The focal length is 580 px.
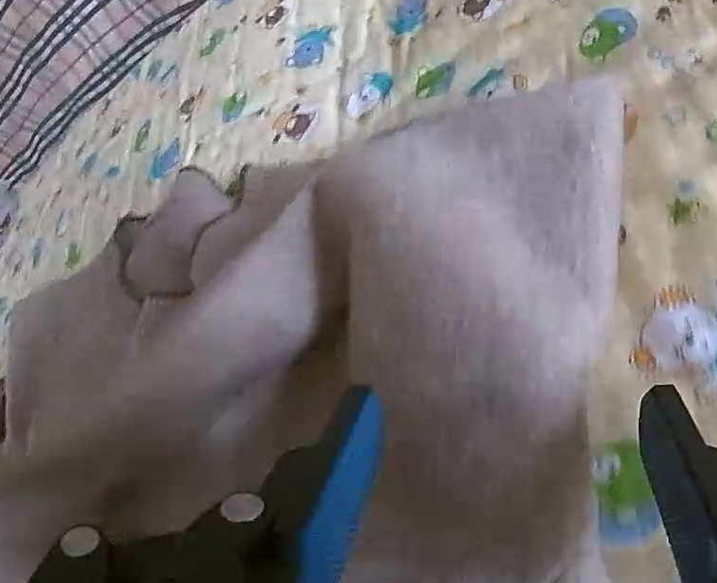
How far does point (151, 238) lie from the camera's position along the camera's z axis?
33.8cm

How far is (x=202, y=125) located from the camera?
0.39 metres

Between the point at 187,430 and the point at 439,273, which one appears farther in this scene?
the point at 187,430

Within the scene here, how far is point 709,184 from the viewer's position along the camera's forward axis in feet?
0.48

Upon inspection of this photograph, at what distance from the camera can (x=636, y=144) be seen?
17.2 cm

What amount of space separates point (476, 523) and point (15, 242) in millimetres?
661

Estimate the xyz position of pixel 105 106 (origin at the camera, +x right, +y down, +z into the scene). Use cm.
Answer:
(-26.6, -17.6, 53.2)

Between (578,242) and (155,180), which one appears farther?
(155,180)

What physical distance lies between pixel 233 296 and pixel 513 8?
0.599 feet

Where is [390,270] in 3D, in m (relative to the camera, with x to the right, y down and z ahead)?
(0.009, -0.006, 0.163)

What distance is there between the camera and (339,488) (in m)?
0.09

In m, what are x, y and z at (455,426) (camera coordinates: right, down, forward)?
(0.022, 0.032, 0.133)

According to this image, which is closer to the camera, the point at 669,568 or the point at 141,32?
the point at 669,568

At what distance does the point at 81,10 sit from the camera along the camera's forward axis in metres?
0.48

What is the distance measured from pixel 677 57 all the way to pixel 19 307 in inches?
17.53

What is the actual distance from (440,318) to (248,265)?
79 millimetres

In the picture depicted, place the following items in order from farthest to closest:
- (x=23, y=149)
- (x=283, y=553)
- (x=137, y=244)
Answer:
(x=23, y=149), (x=137, y=244), (x=283, y=553)

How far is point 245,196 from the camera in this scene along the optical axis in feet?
0.96

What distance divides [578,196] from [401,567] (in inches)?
4.39

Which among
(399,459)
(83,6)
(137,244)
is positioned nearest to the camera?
(399,459)

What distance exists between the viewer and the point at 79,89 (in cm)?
55.7

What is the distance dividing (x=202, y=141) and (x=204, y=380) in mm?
230

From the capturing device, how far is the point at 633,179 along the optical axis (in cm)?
16.7
